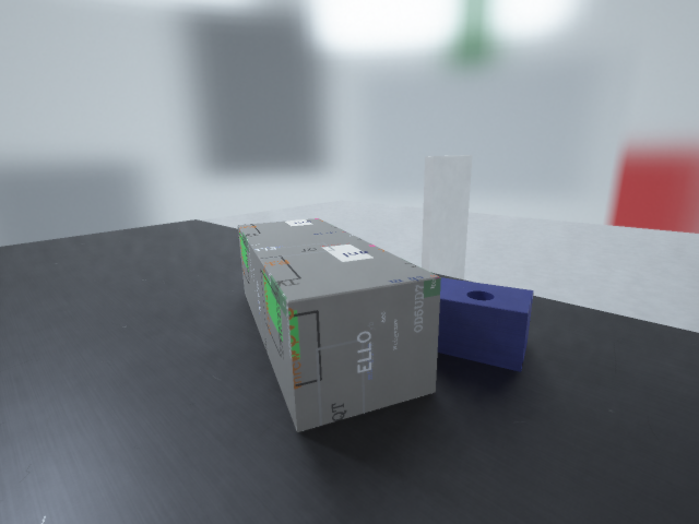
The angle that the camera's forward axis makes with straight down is 74 degrees.
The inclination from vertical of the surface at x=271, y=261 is 90 degrees.
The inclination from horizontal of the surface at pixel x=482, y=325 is 90 degrees.
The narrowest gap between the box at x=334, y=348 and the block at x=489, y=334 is 2 cm.
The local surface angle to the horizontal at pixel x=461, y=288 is 1 degree.
